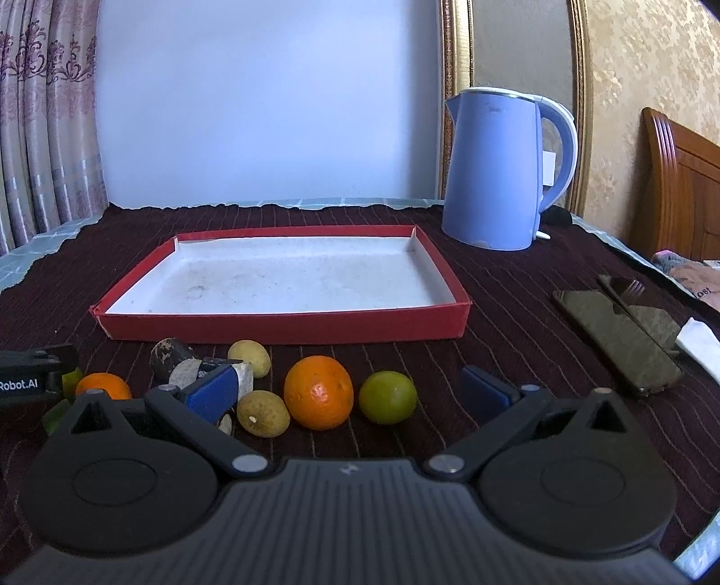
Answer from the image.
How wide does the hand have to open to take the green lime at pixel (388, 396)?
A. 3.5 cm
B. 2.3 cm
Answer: A. 3.5 cm
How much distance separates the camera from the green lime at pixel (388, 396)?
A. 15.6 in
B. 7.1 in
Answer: B. 7.1 in
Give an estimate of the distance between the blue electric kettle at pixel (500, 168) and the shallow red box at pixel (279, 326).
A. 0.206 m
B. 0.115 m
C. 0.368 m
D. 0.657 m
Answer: C. 0.368 m
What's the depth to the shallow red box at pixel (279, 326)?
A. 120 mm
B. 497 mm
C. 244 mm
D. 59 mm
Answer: C. 244 mm
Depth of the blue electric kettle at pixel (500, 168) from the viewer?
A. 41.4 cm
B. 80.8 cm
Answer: A. 41.4 cm
